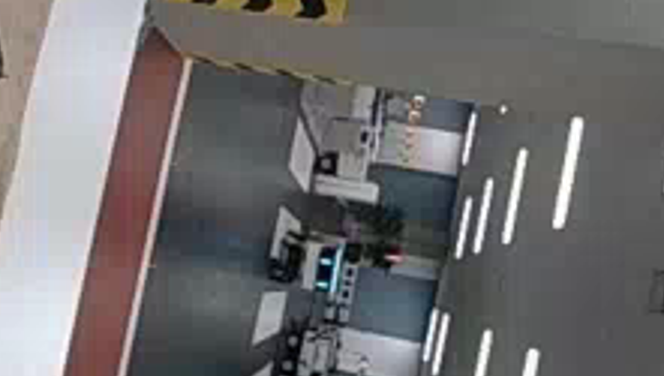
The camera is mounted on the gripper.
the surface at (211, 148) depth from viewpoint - 3.9 m.
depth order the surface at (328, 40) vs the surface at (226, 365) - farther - The surface at (226, 365).
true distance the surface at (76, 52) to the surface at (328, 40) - 2.1 m.
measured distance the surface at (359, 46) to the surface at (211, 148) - 1.7 m.
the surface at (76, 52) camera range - 0.5 m.
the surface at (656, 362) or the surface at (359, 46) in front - The surface at (359, 46).
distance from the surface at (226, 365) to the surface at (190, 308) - 1.6 m.
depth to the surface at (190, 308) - 4.1 m.
